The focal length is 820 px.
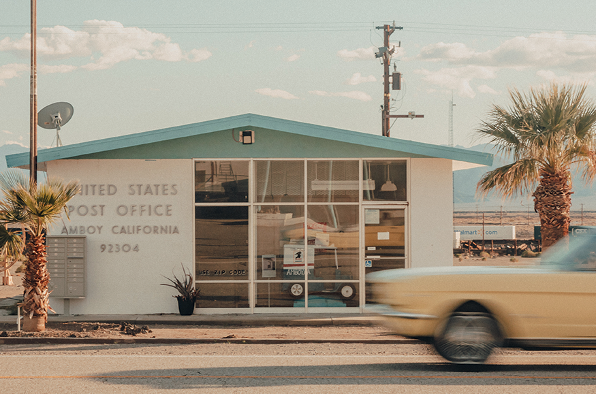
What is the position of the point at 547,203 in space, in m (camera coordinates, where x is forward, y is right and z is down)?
(18.93, 5.58, 0.13)

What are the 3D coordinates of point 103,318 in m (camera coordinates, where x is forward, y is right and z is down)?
(15.93, -3.79, 2.37)

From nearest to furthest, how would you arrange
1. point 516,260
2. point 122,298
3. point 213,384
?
point 213,384 → point 122,298 → point 516,260

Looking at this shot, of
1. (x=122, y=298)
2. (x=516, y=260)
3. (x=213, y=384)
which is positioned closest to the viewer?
(x=213, y=384)

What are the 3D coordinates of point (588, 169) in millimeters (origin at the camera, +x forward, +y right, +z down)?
(18937, 6507, -640)

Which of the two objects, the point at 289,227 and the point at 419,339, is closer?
the point at 419,339

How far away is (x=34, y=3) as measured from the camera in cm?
1635

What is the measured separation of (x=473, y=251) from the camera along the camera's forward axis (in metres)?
50.8

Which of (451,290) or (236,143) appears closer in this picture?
(451,290)

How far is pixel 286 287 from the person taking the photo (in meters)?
17.0

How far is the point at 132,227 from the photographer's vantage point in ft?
54.5

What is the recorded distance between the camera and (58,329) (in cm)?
1429

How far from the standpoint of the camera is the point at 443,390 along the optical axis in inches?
340

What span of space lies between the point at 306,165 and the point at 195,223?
2.58 m

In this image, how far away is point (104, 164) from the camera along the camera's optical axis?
16.6 m

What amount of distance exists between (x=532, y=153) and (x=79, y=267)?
10.4 meters

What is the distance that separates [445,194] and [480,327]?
25.2 feet

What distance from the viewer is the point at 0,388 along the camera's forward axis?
8.59 m

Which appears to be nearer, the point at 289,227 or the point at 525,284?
the point at 525,284

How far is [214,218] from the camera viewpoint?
16844 millimetres

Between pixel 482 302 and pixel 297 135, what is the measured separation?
26.0 ft

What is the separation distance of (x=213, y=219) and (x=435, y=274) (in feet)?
25.7

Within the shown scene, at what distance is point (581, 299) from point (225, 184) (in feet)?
28.9
